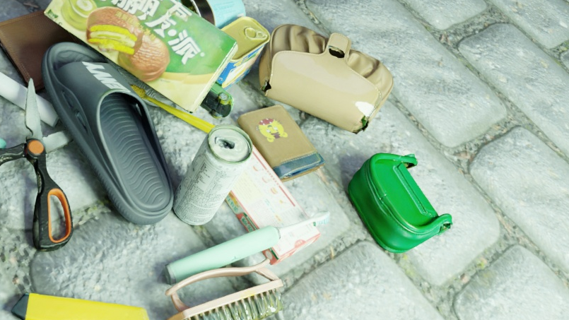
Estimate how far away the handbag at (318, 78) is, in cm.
99.1
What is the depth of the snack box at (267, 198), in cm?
85.8
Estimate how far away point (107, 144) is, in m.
0.77
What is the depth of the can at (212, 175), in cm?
78.3
